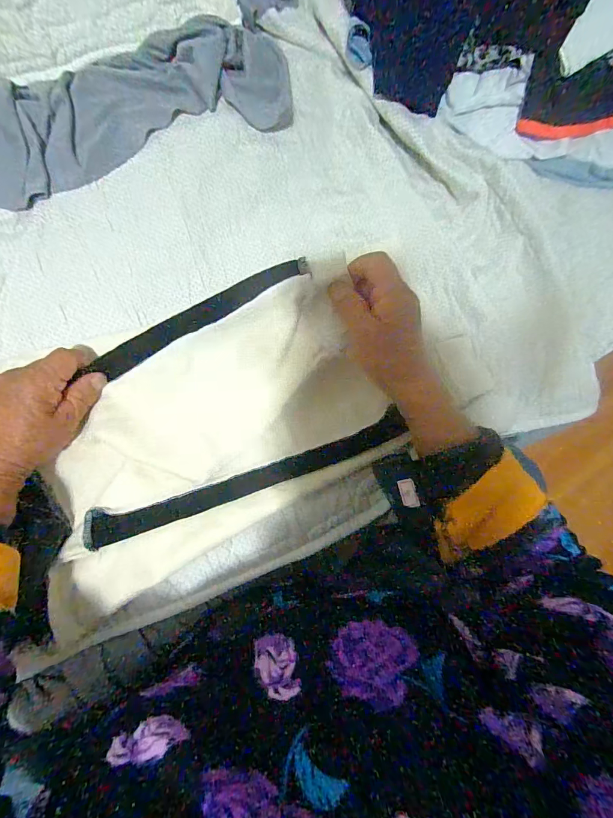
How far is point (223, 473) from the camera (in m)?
0.288
